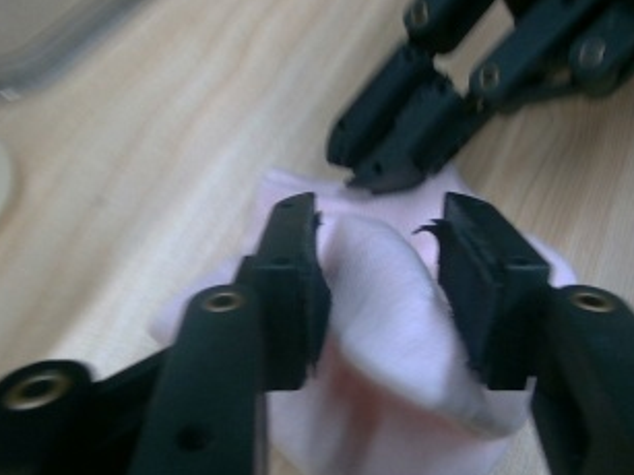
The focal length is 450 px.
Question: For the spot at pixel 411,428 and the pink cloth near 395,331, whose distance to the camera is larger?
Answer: spot at pixel 411,428

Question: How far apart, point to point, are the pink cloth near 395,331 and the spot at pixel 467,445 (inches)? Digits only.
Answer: 1.7

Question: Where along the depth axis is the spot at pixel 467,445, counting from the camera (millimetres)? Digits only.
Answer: 104

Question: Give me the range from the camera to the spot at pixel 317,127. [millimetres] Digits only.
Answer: 164

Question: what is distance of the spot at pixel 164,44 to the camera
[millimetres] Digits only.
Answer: 183

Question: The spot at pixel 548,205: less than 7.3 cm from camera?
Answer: no

